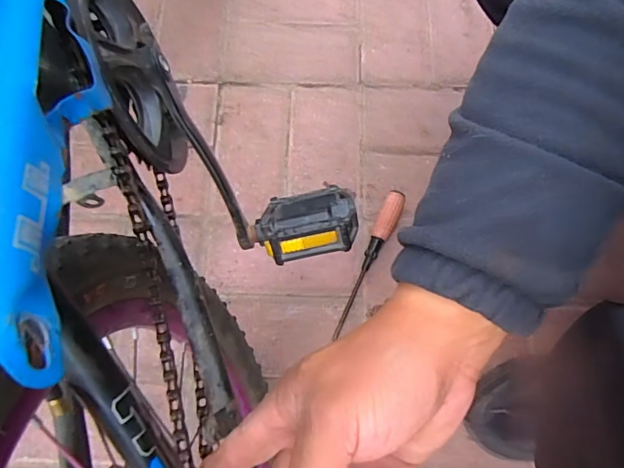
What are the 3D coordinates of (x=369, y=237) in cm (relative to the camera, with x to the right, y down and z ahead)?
(7.4, 0.4, 57.0)

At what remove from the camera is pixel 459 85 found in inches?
24.86

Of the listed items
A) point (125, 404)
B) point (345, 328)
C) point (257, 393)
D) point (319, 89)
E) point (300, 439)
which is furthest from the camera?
point (319, 89)

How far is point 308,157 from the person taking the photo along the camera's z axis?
0.606 m

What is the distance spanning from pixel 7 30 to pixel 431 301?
225 millimetres

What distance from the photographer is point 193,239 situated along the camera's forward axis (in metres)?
0.577

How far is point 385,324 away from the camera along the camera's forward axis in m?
0.221

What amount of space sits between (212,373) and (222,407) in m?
0.022

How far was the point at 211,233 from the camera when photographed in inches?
22.73

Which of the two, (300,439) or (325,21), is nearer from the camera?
(300,439)

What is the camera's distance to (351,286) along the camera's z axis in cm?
56.1

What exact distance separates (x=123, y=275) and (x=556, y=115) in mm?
254

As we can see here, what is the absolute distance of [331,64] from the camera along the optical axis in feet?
2.104

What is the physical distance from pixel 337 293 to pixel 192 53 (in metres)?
0.397

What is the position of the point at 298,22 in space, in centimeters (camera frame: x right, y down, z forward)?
(-1.9, -31.3, 65.8)

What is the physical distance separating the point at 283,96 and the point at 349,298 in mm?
297

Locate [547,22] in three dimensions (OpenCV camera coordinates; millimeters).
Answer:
(112, -101, 213)

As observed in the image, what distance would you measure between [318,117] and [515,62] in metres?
0.420

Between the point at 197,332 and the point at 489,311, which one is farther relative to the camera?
the point at 197,332

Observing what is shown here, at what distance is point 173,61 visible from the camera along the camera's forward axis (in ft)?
2.087

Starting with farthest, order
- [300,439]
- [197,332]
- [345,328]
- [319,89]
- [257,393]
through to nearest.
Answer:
[319,89]
[345,328]
[257,393]
[197,332]
[300,439]

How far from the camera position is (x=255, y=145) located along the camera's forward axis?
1.999ft

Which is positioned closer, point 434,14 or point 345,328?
point 345,328
